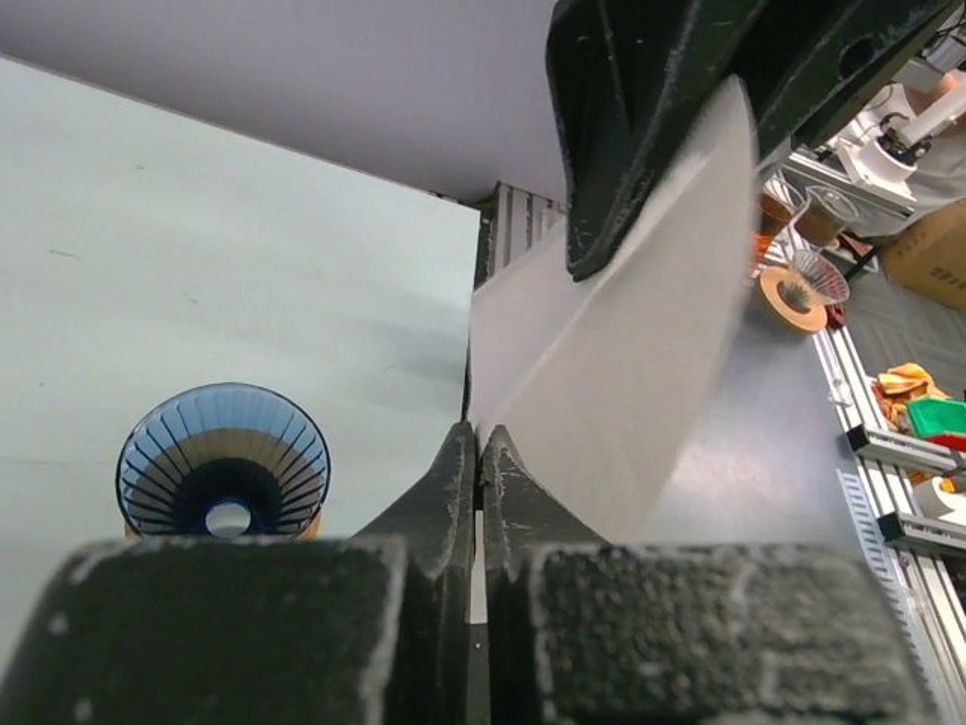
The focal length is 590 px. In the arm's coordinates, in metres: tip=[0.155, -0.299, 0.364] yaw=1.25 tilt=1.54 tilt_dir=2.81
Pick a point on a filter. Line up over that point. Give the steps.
Filter: pixel (227, 461)
Where the gripper would land: (326, 683)
Offset right in the picture ≈ -0.086 m
Offset up in the picture ≈ 0.086 m
Picture right, in the arm's axes = (cos(yaw), sin(yaw)) = (cos(1.25), sin(1.25)) = (0.315, 0.949)
Picture up, in the arm's axes = (-sin(yaw), cos(yaw)) = (-0.949, 0.315)
Move = offset right * picture right + offset up * picture up = -0.086 * (0.315, 0.949) + 0.086 * (-0.949, 0.315) = (-0.109, -0.055) m
Goal = tip + move = (0.155, -0.299) + (-0.109, -0.055) = (0.046, -0.354) m
Distance to move = sqrt((-0.109)^2 + (-0.055)^2) = 0.122 m
Lined up already (within 0.02 m)? 0.122 >= 0.02, so no
